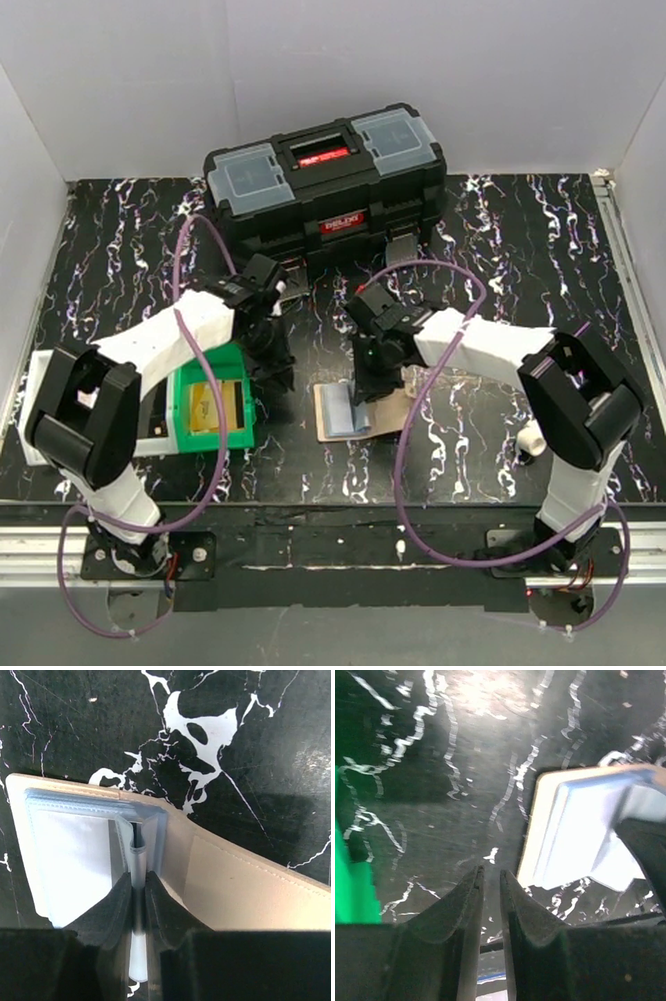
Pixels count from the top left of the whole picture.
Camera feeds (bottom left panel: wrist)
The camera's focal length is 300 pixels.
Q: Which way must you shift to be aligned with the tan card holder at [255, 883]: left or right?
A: right
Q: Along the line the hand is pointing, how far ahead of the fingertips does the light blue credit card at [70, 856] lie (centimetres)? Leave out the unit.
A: 1.3
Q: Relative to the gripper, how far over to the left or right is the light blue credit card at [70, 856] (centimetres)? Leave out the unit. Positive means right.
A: -3.6
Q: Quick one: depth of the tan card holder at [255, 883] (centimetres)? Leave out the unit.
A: 13.2
